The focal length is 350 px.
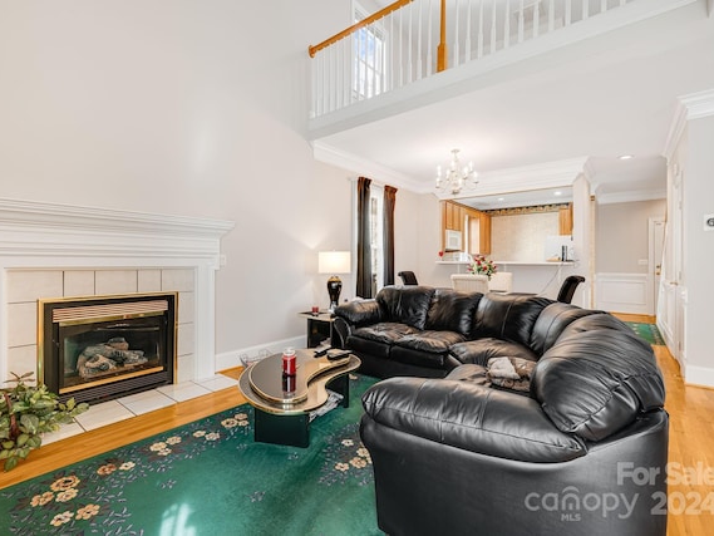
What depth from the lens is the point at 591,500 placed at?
1.06 metres

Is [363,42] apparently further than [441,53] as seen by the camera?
Yes

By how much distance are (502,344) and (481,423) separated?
2072 mm

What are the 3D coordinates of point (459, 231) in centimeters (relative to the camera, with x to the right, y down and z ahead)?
(214, -77, 747)

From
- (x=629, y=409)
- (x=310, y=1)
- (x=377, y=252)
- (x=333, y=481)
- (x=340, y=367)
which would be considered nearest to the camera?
(x=629, y=409)

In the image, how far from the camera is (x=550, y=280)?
6.25 m

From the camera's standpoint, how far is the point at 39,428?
2151 mm

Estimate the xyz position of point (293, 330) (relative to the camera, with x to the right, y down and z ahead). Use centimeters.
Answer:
(-84, 81, 452)

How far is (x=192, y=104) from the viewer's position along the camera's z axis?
3431 mm

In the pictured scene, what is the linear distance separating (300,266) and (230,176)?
1438mm

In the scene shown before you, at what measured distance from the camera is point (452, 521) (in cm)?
122

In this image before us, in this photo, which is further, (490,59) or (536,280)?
(536,280)

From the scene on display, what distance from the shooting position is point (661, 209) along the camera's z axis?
761 centimetres

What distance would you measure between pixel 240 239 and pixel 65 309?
1688 mm

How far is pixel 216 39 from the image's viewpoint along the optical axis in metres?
3.63

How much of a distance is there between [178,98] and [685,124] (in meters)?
5.09

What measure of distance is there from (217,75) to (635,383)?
4184 mm

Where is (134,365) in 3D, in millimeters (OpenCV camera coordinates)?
(-2024, 888, 3120)

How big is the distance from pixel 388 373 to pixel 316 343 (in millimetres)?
1249

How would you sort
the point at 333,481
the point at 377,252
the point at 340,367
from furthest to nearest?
the point at 377,252, the point at 340,367, the point at 333,481

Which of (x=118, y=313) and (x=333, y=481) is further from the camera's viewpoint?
(x=118, y=313)

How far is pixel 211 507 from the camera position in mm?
1663

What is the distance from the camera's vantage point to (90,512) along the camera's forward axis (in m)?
1.61
